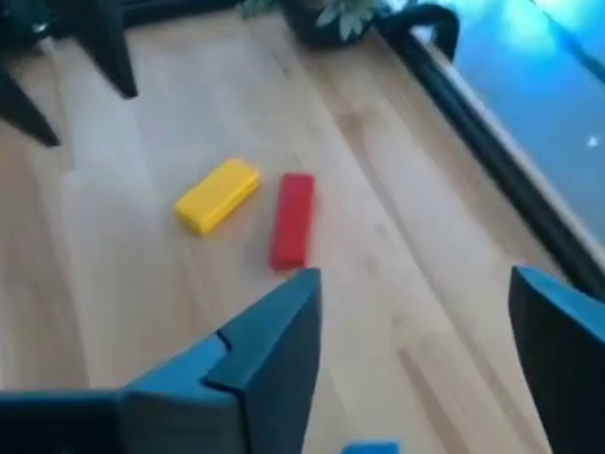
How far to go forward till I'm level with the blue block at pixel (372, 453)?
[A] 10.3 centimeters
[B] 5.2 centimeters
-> [A] 10.3 centimeters
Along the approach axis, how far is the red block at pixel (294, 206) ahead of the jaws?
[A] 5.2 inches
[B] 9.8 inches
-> [B] 9.8 inches
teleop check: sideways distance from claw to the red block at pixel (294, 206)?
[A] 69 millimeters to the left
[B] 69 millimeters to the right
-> [A] 69 millimeters to the left
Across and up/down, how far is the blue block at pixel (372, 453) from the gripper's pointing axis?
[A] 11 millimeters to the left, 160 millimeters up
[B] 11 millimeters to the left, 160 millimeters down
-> [B] 11 millimeters to the left, 160 millimeters down
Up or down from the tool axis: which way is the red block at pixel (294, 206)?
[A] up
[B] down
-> [B] down
